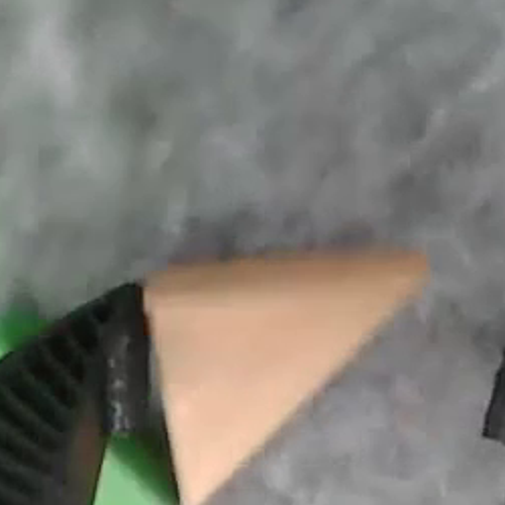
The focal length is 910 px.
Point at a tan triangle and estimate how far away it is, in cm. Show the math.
Location: (251, 334)
Endpoints: (188, 266), (312, 393)
Span in pixels = sqrt((312 - 188)^2 + (393 - 266)^2) = 177 px
Physical span: about 2.3 cm
Distance from the camera = focal length * physical span / span in pixels = 910 * 2.3 / 177 = 11.8 cm
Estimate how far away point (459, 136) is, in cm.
11.0
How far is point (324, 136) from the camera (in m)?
0.111
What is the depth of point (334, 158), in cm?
11.2
